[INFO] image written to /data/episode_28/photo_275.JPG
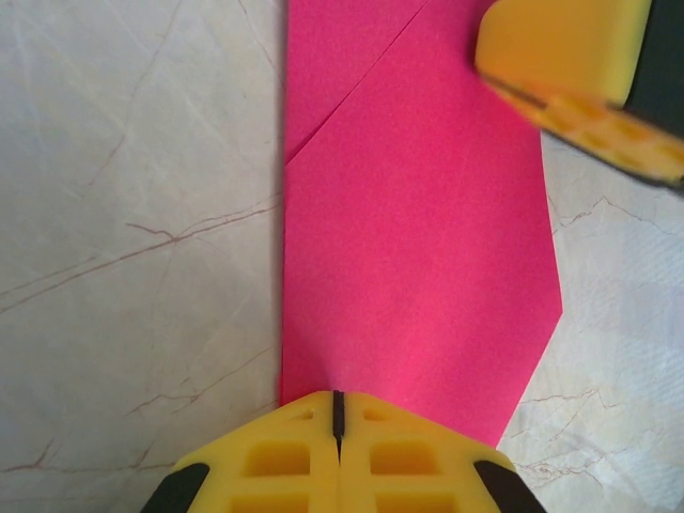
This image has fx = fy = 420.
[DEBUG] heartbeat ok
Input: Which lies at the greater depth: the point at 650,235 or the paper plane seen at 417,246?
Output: point at 650,235
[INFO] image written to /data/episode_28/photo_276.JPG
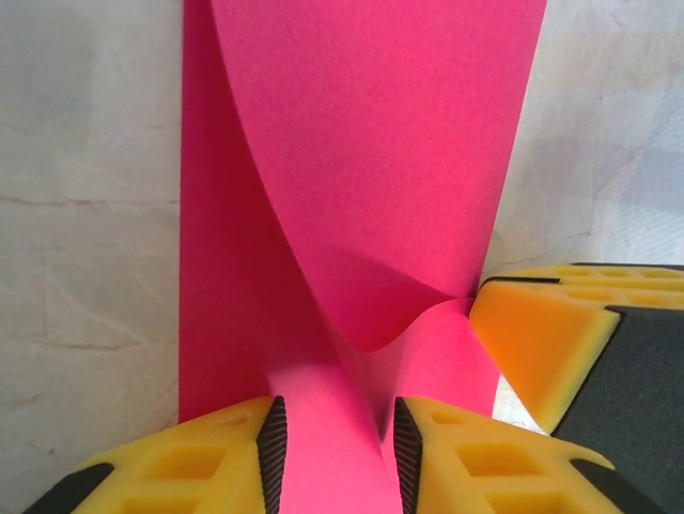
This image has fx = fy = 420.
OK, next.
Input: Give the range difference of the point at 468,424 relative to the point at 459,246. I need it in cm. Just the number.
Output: -4.5
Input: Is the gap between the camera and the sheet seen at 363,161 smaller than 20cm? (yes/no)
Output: Yes.
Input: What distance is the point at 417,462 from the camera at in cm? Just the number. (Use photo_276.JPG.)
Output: 7.0
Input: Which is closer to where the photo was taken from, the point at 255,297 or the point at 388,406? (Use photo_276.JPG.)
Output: point at 255,297
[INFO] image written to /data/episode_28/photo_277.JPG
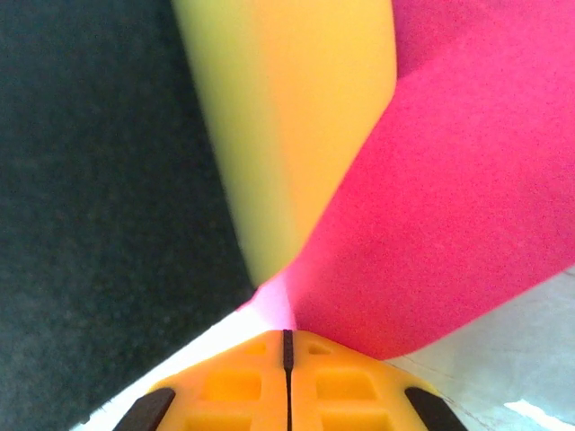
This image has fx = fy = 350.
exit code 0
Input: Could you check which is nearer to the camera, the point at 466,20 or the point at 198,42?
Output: point at 198,42
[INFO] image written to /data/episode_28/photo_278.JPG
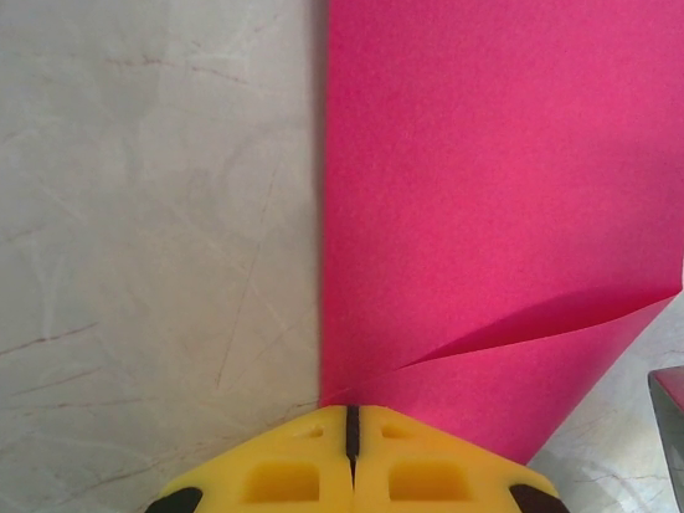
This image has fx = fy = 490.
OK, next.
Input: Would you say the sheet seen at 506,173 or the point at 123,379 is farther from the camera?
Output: sheet seen at 506,173
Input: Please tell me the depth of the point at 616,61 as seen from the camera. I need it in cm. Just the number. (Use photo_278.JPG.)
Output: 9.7
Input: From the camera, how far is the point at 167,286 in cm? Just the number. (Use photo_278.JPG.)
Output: 6.7
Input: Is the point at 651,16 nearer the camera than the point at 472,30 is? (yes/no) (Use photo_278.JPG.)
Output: No.
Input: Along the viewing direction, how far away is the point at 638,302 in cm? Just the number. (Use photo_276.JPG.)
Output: 10.3
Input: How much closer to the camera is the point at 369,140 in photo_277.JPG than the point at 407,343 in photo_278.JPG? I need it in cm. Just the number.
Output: 3.3
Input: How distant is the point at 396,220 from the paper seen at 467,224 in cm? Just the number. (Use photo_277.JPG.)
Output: 1.2
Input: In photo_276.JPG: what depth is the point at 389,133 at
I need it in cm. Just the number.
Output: 9.1
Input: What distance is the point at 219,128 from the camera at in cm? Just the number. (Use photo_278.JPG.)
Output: 6.3
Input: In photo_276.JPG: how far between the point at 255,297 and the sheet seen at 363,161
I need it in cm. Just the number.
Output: 3.6
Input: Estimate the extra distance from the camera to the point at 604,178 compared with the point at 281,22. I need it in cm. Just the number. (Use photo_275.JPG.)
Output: 8.9
